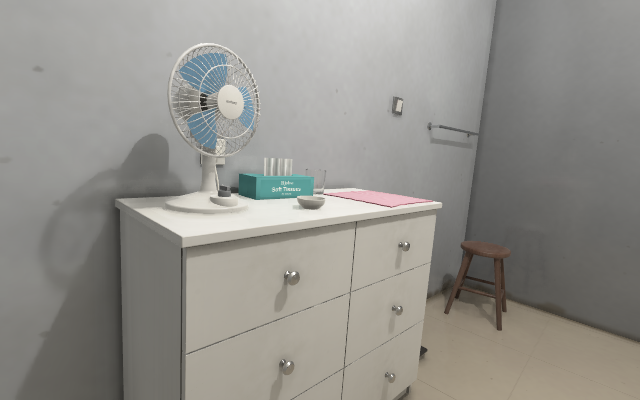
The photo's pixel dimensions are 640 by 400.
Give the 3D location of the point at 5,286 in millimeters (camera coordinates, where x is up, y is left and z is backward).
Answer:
(-202, 733, -779)

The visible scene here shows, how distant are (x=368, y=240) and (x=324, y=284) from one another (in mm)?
202

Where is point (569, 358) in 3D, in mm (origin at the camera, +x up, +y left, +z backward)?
(-829, -1305, -1749)

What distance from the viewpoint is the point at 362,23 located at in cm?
147.8

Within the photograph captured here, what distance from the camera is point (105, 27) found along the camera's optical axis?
32.93 inches

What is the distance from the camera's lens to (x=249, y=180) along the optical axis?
106.8cm

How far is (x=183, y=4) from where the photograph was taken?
955mm

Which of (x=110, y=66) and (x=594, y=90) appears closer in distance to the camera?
(x=110, y=66)

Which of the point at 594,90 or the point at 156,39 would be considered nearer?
the point at 156,39

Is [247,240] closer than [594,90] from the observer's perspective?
Yes

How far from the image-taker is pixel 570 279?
2.183 m

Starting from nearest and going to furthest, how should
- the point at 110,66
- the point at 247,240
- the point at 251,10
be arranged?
the point at 247,240 → the point at 110,66 → the point at 251,10

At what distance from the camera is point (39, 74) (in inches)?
30.09

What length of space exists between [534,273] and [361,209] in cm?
196.5

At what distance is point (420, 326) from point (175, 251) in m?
1.057

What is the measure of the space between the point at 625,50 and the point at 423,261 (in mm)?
1882

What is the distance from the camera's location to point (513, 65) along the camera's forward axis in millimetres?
2352

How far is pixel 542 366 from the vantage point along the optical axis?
1663mm

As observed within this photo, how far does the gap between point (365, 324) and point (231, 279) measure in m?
0.547

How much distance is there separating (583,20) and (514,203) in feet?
3.948

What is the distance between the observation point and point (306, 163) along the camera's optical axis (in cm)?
137.3

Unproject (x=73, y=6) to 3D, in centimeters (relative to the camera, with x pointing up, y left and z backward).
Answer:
(45.6, 58.1, -78.8)

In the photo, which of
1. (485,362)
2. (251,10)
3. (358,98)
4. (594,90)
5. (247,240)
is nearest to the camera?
(247,240)
